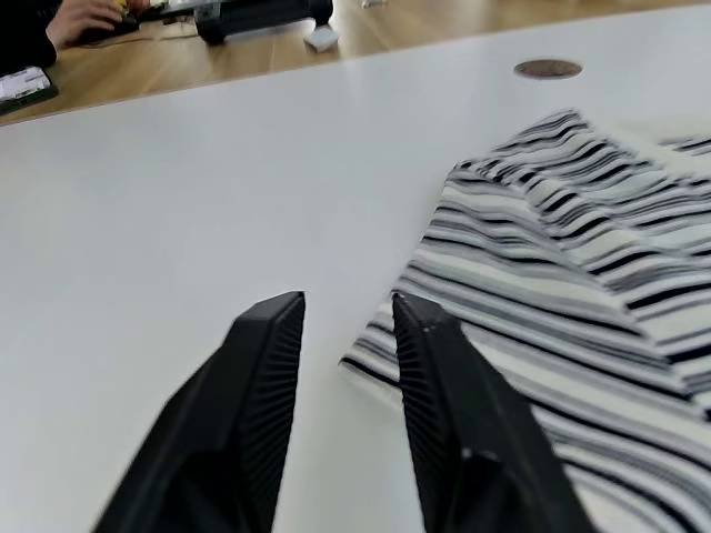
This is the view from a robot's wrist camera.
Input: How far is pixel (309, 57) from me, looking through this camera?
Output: 38.4 centimeters
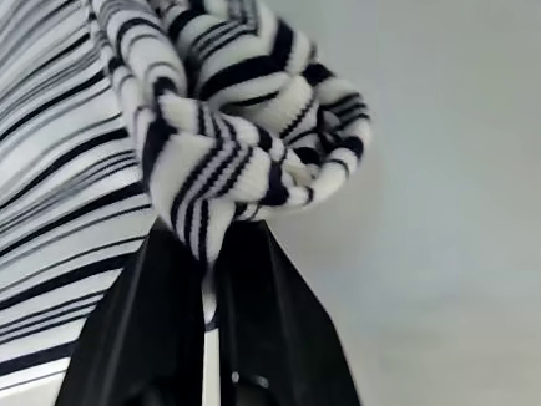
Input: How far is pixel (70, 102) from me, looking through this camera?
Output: 13.1 centimeters
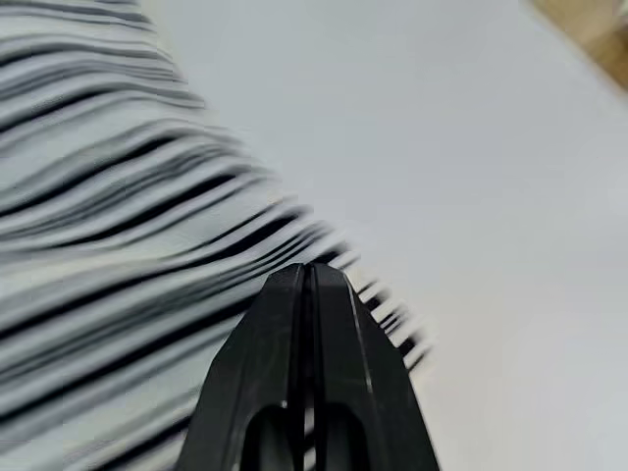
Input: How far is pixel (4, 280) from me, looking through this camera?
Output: 7.8 centimeters
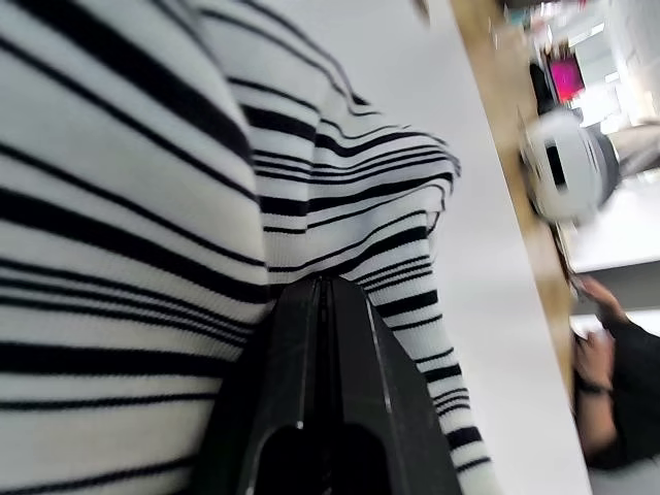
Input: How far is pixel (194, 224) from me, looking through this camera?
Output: 6.8 centimeters
